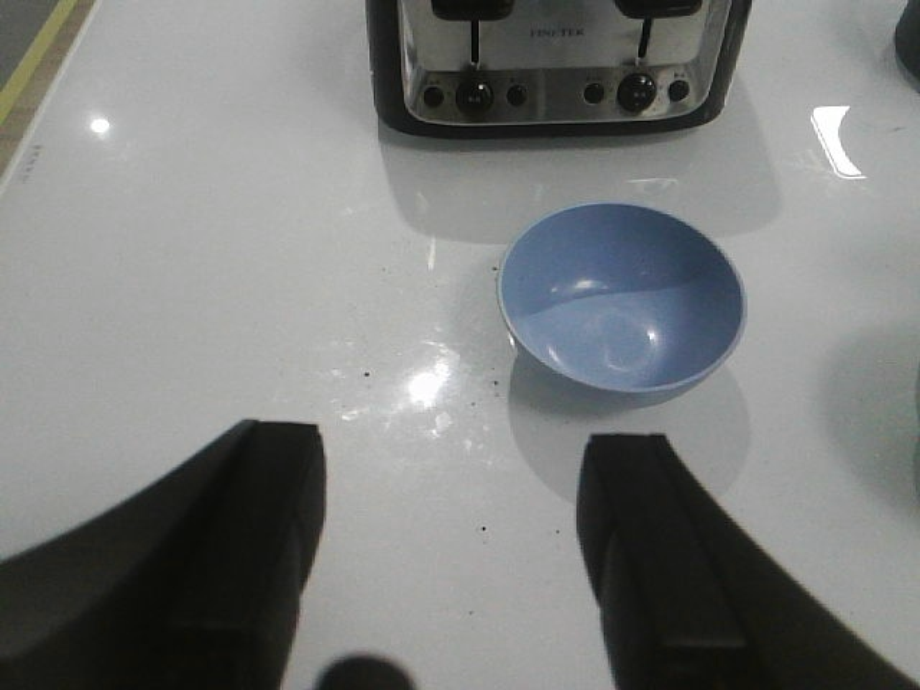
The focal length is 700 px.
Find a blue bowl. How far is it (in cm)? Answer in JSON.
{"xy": [618, 295], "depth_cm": 45.0}
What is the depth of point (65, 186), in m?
0.537
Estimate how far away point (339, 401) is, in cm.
41.6
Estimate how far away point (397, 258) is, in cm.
48.4
